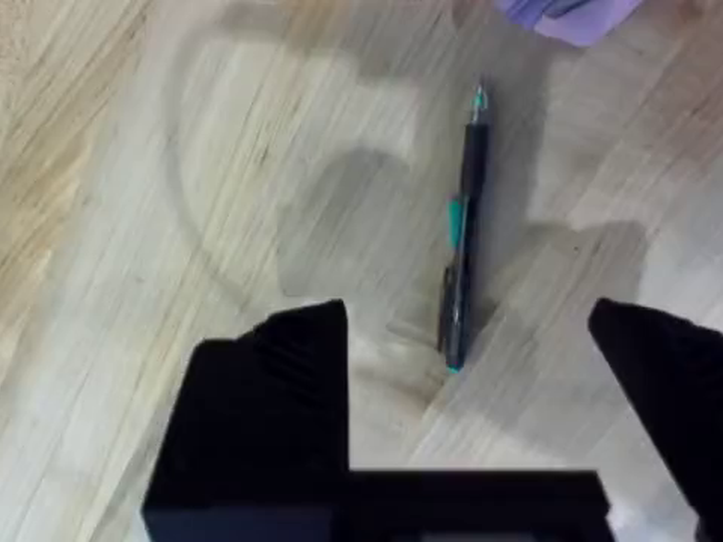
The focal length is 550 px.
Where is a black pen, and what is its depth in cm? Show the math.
Position in the image: (464, 205)
Edges: (450, 369), (477, 84)
Span in the image = sqrt((477 - 450)^2 + (369 - 84)^2) = 286 px
Actual span ≈ 14.6 cm
Depth = focal length * actual span / span in the image = 550 * 14.6 / 286 = 28.1 cm
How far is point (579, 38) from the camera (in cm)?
24.3
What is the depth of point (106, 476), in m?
0.353
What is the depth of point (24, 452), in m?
0.355
